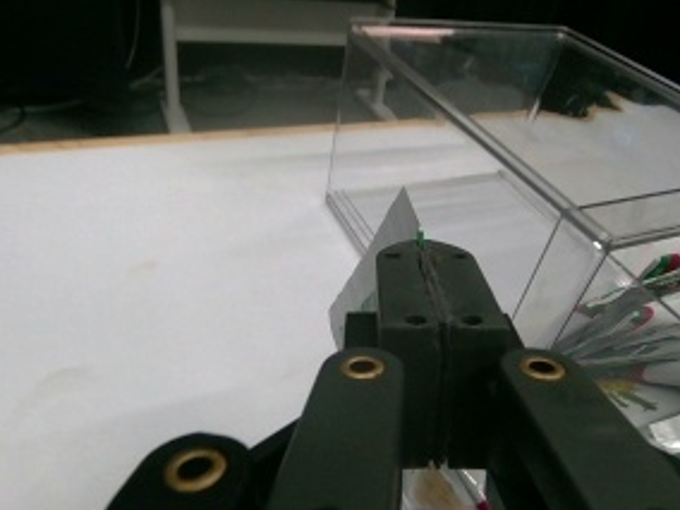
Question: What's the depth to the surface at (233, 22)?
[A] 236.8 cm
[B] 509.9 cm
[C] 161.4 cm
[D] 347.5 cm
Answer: [C] 161.4 cm

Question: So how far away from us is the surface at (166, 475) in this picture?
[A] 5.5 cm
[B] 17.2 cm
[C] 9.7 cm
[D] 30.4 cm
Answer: [A] 5.5 cm

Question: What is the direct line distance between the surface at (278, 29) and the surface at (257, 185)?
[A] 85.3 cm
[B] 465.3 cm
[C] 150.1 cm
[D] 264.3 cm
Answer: [C] 150.1 cm

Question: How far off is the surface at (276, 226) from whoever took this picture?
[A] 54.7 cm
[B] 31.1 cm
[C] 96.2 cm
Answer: [B] 31.1 cm

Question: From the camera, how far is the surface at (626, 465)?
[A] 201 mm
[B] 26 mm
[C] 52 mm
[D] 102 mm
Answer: [C] 52 mm

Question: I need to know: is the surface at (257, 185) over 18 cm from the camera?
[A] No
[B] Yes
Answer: [B] Yes

